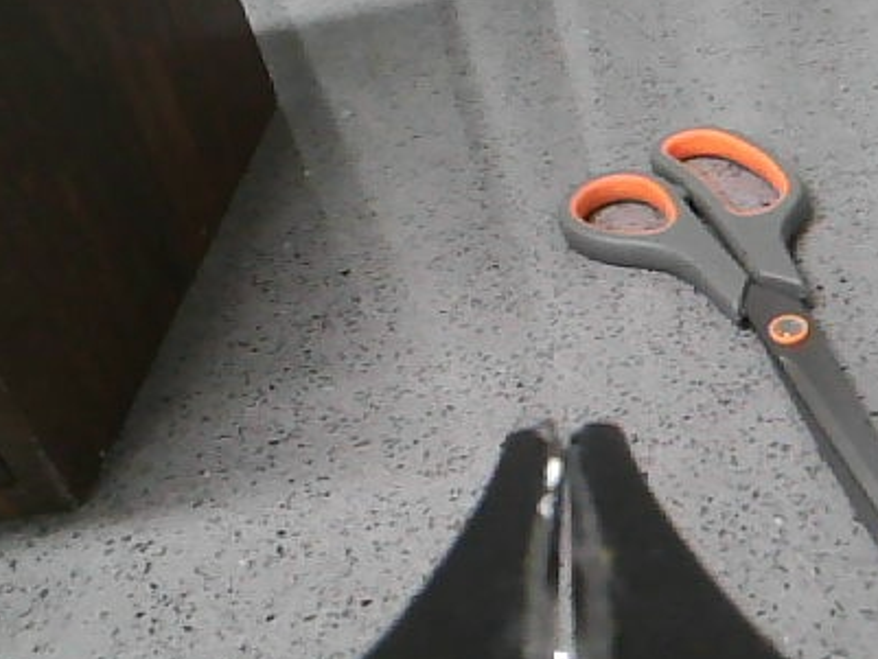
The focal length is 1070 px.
* **lateral move to align with the scissors seen at <721, 239>:** right by 5.4 centimetres
